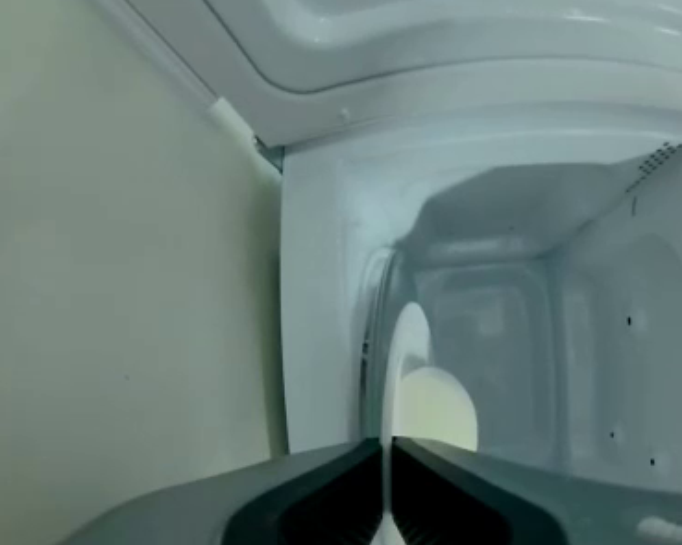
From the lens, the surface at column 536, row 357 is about 0.281 m away.
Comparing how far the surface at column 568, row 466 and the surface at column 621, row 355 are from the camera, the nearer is the surface at column 621, row 355.
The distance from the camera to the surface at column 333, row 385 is 0.106 m.
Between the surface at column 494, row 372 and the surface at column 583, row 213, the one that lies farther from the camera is the surface at column 494, row 372.
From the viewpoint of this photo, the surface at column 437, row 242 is 0.297 m away.
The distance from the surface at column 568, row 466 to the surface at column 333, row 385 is 0.327 m.
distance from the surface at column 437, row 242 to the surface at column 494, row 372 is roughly 0.180 m
